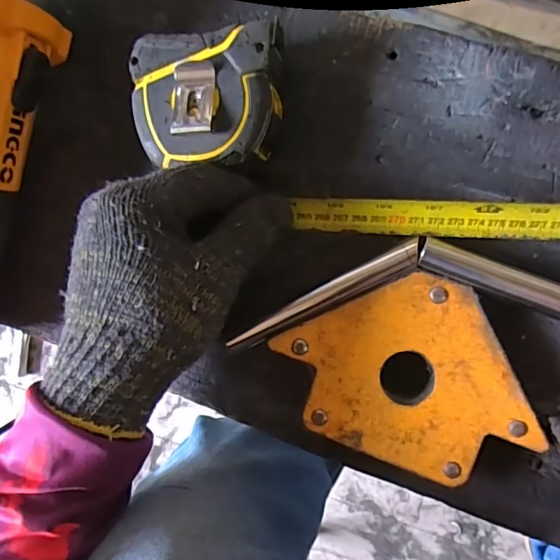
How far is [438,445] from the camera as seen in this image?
26.1 cm

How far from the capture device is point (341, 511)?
0.688 m

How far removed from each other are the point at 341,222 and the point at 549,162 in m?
0.114

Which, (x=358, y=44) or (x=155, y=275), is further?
(x=358, y=44)

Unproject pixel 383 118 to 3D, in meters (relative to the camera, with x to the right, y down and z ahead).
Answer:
(0.058, -0.091, 0.279)

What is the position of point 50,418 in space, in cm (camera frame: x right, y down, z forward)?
(-10.0, 6.1, 21.7)

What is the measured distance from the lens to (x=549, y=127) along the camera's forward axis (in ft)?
0.863

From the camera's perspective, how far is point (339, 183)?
28.6 centimetres

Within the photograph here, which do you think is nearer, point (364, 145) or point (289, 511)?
point (364, 145)

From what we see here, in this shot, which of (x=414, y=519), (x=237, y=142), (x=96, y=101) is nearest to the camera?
(x=237, y=142)

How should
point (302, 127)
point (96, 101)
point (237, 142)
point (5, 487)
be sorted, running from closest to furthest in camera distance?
point (5, 487) < point (237, 142) < point (302, 127) < point (96, 101)

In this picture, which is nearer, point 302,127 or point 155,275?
point 155,275

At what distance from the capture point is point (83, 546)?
0.718 ft

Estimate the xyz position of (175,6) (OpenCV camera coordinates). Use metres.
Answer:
(-0.063, -0.165, 0.299)

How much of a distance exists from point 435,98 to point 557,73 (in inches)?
2.49

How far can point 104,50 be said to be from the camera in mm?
312

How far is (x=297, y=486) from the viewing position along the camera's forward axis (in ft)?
1.212

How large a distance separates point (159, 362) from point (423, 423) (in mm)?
141

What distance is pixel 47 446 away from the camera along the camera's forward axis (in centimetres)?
21.5

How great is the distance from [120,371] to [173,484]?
8.4 cm

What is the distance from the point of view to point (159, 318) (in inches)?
8.83

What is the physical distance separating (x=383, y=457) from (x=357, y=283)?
0.095 m

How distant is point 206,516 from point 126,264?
5.10 inches
